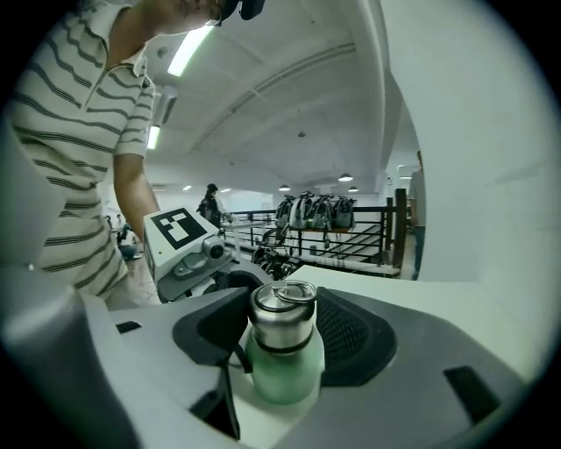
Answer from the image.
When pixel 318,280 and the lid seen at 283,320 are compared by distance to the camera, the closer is the lid seen at 283,320.
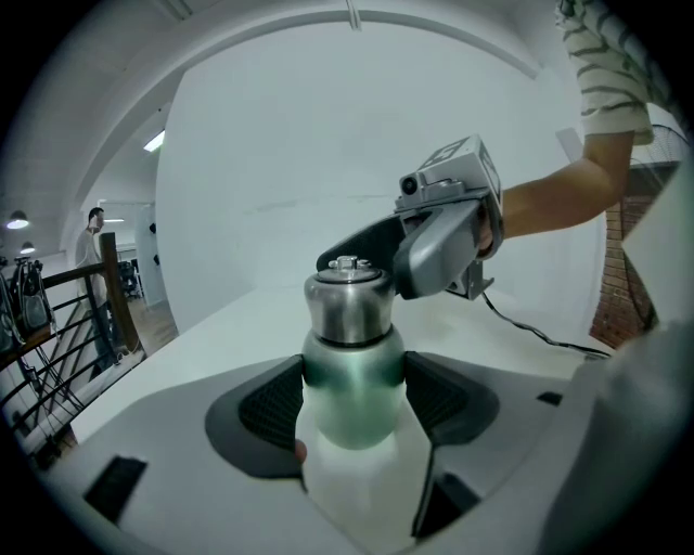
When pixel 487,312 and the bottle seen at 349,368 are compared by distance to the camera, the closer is the bottle seen at 349,368.
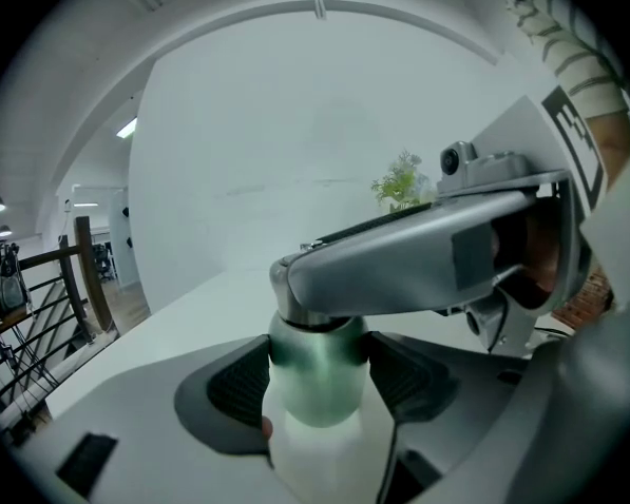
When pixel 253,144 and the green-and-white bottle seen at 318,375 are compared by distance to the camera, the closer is the green-and-white bottle seen at 318,375.
